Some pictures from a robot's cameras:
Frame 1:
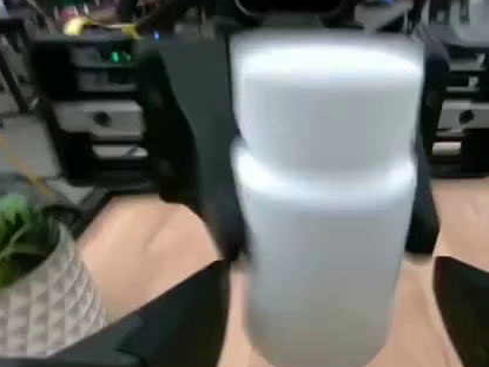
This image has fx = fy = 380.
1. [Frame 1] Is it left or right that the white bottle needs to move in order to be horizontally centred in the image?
left
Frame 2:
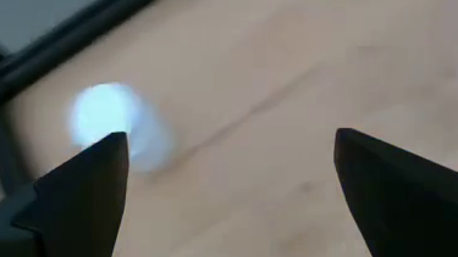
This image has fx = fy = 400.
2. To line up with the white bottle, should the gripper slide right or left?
left
